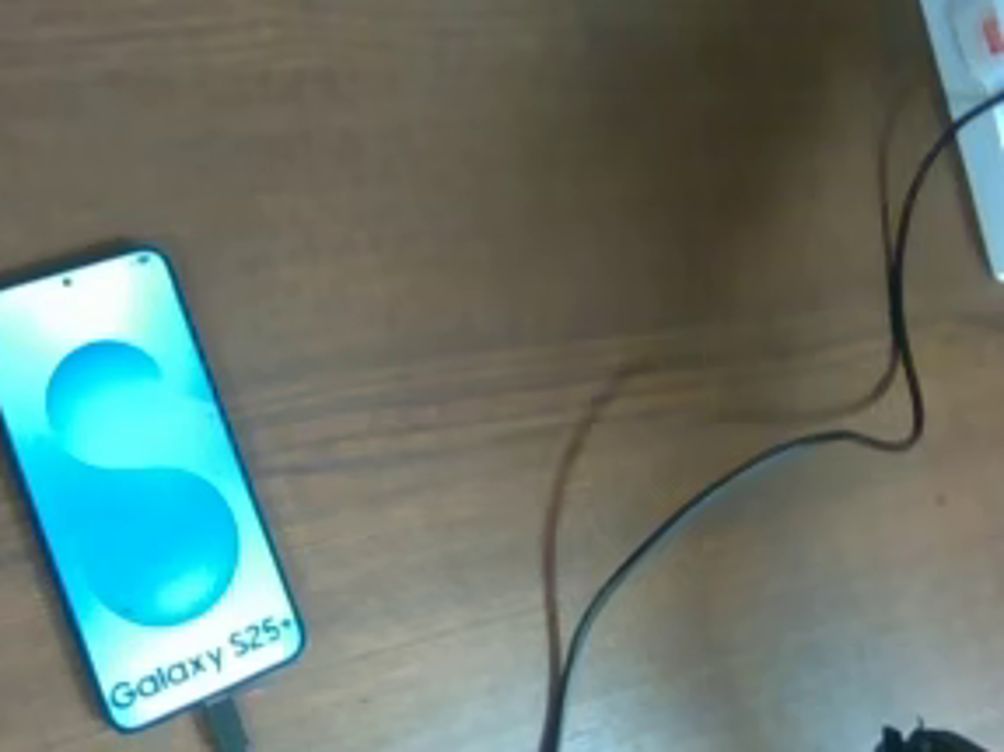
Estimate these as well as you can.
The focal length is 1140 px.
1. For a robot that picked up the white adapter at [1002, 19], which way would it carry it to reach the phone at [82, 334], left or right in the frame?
Left.
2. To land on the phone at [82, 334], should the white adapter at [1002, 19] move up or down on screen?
Down.
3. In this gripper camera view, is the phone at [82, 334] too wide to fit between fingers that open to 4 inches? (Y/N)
N.
